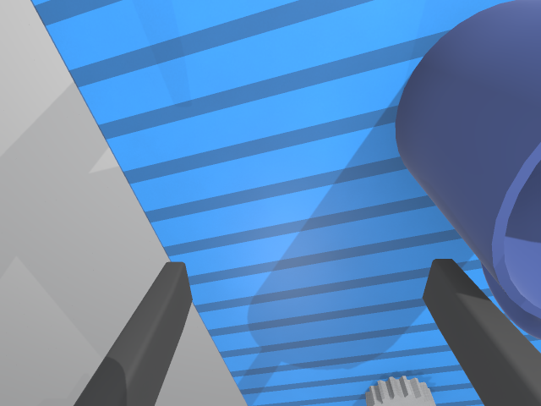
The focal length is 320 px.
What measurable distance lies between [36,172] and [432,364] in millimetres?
1370

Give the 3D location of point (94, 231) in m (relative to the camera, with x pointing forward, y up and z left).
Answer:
(1.303, -0.115, 0.715)

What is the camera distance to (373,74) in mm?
146

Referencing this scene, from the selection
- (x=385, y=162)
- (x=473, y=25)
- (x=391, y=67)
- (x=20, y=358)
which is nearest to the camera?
(x=473, y=25)

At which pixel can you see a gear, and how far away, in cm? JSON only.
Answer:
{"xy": [400, 393], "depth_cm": 25.1}

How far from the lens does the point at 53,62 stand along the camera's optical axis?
0.982 m

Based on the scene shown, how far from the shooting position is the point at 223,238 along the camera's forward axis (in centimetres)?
19.5

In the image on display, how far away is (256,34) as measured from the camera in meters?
0.139

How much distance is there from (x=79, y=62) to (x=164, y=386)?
211.1cm

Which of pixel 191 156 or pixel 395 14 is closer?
pixel 395 14

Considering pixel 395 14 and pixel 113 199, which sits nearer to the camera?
pixel 395 14

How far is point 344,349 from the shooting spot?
24.5 centimetres

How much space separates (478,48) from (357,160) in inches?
2.76

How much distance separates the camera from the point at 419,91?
0.435 feet

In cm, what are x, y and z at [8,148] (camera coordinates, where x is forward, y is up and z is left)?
(113.2, 19.2, 92.5)

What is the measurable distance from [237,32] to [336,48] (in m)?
0.044

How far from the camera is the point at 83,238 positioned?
1323 mm

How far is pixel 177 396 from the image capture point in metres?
1.899
